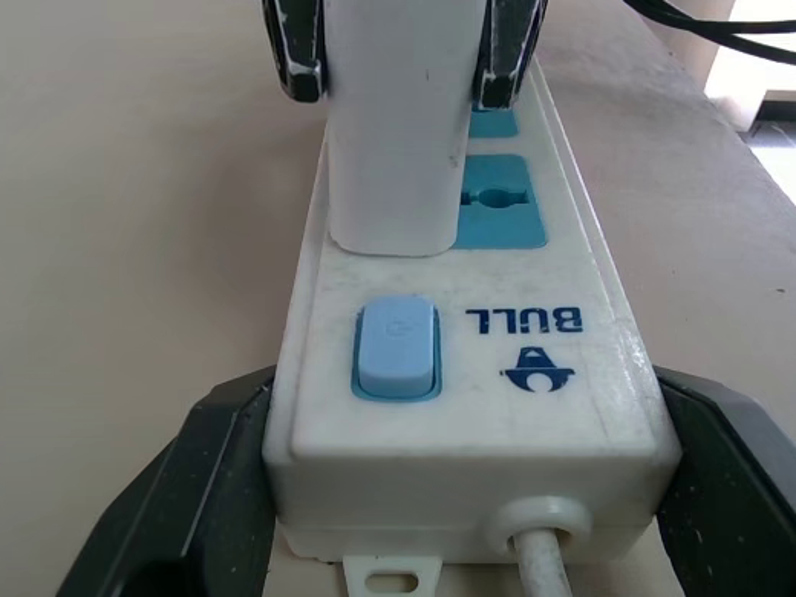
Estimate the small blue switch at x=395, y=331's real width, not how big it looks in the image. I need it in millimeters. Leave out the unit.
11
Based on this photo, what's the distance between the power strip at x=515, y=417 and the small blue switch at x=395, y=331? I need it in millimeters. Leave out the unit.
21
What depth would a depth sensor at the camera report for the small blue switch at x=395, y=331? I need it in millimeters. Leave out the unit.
90
